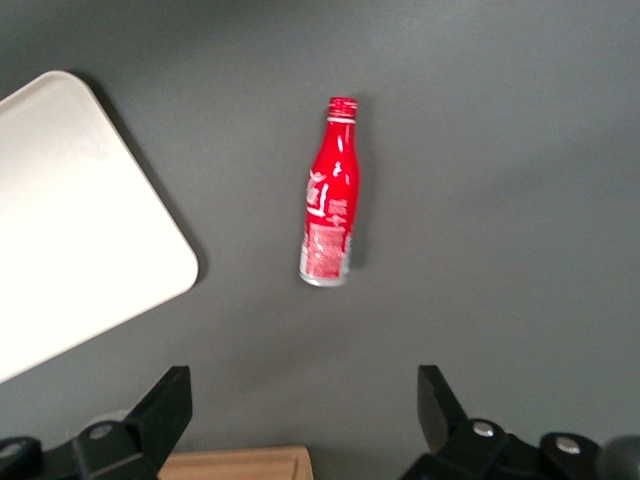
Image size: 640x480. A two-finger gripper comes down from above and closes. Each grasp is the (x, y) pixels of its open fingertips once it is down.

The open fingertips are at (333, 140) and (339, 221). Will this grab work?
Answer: No

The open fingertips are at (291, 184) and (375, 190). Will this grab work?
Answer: Yes

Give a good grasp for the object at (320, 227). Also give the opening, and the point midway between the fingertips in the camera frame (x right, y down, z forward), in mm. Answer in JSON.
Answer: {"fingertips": [[298, 188], [367, 196]], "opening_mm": 72, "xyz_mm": [9, -50, 404]}

